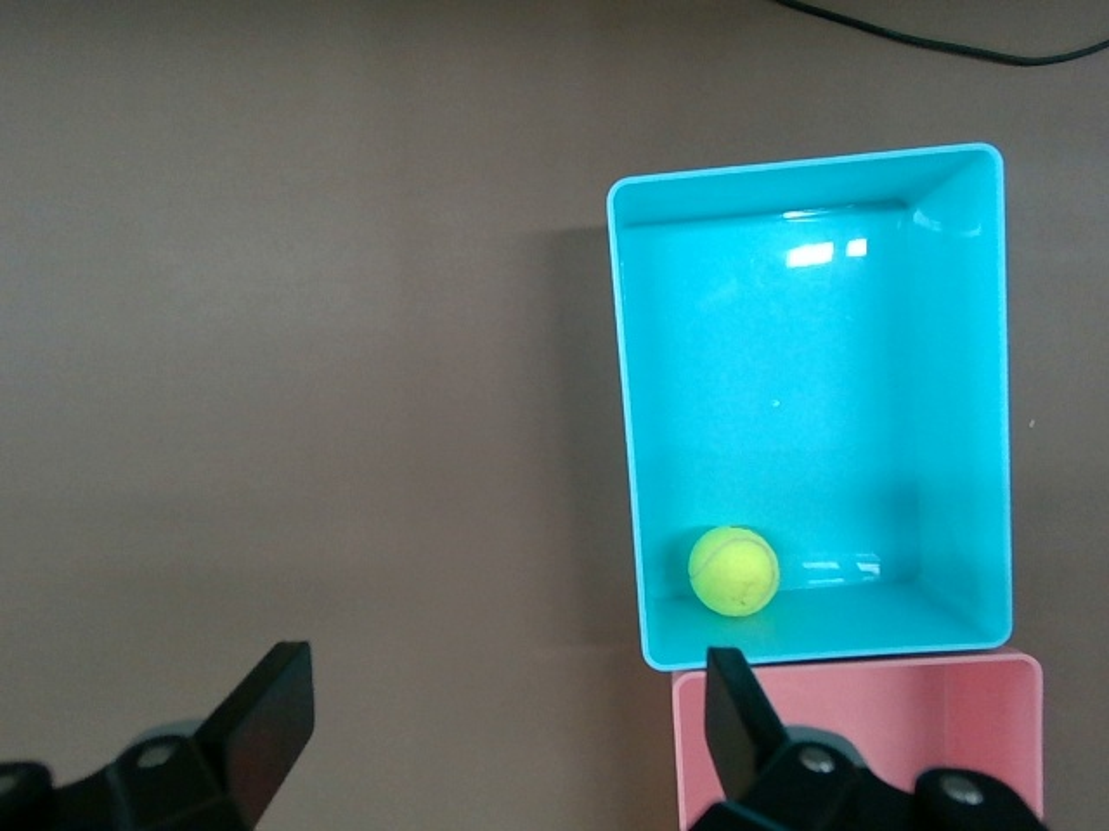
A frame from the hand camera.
### Would a photo of the blue bin located at x=810, y=307 taken from the same distance as one of the yellow-green tennis ball show it smaller?
(A) no
(B) yes
A

### If the yellow-green tennis ball rested centered on top of the blue bin located at x=810, y=307, would it hide the blue bin located at x=810, y=307 from a camera looking straight down?
(A) yes
(B) no
B

